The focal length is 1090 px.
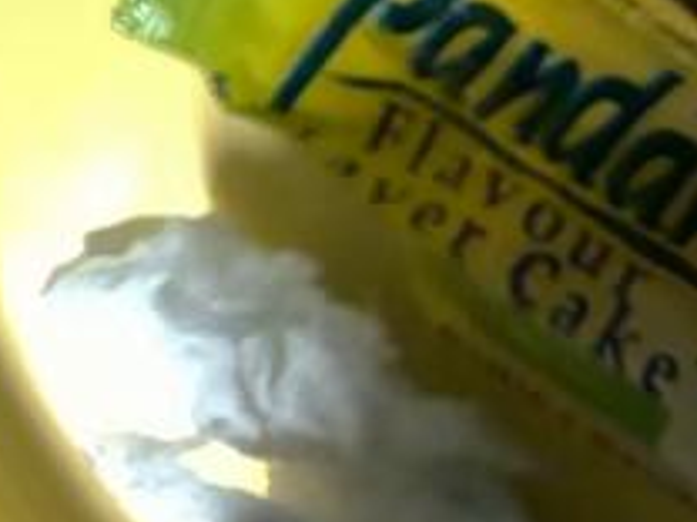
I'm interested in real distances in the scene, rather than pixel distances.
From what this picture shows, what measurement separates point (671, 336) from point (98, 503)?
62 millimetres

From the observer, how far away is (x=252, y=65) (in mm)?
87

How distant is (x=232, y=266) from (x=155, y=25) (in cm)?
2.1

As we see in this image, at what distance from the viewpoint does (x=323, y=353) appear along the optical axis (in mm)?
89

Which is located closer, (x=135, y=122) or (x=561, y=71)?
(x=561, y=71)

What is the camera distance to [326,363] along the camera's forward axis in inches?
3.51

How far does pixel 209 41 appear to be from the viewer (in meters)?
0.09

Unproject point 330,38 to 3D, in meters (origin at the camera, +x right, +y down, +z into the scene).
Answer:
(-0.001, -0.018, 0.085)

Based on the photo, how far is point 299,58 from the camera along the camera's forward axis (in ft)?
0.28

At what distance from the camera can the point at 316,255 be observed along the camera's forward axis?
0.305 feet

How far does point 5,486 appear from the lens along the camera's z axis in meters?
0.11

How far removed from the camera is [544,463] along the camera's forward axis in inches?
3.67

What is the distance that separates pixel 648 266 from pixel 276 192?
0.106 ft

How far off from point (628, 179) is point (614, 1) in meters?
0.01

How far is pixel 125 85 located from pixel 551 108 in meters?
0.04

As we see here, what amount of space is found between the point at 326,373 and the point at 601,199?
0.03 m

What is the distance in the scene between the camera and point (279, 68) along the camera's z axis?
0.284 feet

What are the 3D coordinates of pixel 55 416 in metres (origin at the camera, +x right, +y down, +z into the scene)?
(-0.029, 0.016, 0.112)

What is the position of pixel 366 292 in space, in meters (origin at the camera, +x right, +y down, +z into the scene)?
(0.002, 0.003, 0.091)
